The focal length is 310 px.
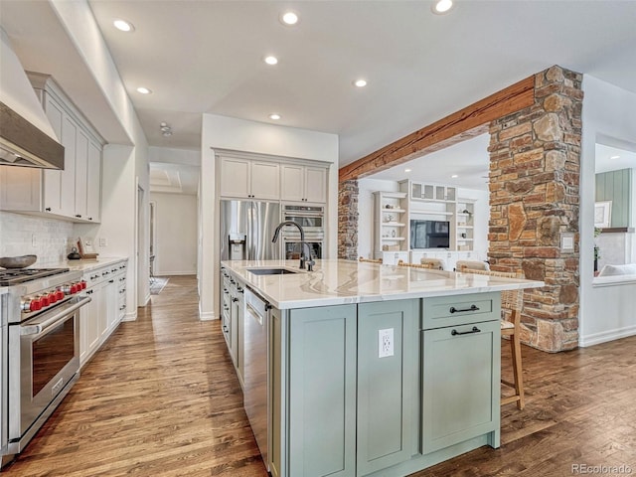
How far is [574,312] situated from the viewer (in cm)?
336

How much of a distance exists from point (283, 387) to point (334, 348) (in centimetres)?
26

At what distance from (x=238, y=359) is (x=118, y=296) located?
2.52m

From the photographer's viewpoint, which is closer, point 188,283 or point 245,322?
point 245,322

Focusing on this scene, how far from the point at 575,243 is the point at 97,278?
4.93 metres

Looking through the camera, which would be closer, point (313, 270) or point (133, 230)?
point (313, 270)

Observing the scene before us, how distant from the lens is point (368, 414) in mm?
1396

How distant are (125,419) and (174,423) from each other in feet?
1.08

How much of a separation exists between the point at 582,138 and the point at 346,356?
147 inches

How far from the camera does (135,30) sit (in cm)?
266

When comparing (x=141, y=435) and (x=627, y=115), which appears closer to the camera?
(x=141, y=435)

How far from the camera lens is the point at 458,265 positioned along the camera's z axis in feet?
12.8

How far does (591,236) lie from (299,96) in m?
3.71

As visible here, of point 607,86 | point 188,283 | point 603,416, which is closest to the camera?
point 603,416

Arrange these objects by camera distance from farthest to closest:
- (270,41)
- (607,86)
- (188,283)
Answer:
(188,283) > (607,86) > (270,41)

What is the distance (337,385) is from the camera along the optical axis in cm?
133

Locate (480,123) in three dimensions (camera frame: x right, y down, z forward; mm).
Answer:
(2070, -1462, 3984)

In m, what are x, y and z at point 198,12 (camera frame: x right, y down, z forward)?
(-0.94, -1.78, 2.46)

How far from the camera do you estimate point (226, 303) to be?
311cm

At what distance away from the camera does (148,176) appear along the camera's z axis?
600 centimetres

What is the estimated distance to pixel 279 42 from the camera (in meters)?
2.84

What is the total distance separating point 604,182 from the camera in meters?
7.11

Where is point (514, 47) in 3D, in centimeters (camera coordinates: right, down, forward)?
(179, -174, 285)
